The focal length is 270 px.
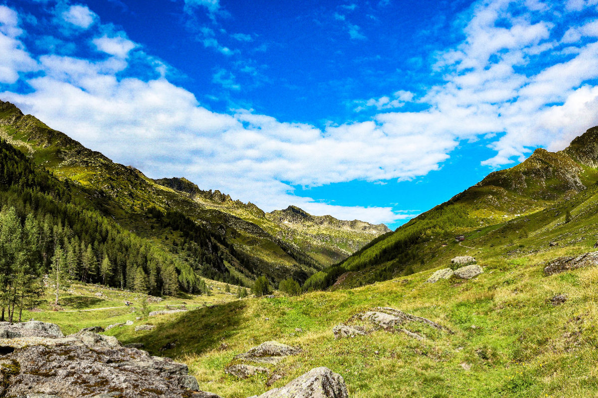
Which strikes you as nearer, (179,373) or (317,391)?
(317,391)

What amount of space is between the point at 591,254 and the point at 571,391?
2235 cm

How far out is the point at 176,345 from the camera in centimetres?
3425

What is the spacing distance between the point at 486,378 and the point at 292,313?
24.9 metres

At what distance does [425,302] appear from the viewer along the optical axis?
115 ft

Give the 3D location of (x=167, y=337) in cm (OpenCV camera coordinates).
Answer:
(-1785, 1879, 3722)

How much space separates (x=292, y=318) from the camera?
3531 centimetres

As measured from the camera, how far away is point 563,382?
1229cm

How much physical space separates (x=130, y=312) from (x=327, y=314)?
67405mm

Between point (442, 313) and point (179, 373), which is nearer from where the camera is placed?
point (179, 373)

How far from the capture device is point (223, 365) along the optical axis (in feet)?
73.0

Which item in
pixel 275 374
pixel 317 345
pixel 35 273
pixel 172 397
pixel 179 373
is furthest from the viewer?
pixel 35 273

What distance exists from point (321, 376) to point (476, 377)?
10632 mm

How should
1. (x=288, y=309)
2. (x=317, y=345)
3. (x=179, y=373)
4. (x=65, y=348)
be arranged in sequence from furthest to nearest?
1. (x=288, y=309)
2. (x=317, y=345)
3. (x=179, y=373)
4. (x=65, y=348)

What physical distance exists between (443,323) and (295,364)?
16.0 metres

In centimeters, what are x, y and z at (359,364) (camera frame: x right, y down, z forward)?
(378, 1033, 1714)

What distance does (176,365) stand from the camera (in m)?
15.5

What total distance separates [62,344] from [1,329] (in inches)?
317

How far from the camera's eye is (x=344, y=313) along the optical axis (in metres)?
34.7

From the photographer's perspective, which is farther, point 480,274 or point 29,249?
point 29,249

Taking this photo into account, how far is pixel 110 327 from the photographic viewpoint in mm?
45656

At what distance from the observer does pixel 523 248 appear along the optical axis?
72.3m

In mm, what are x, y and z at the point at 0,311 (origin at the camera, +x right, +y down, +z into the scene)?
(-63143, 23751, 58094)
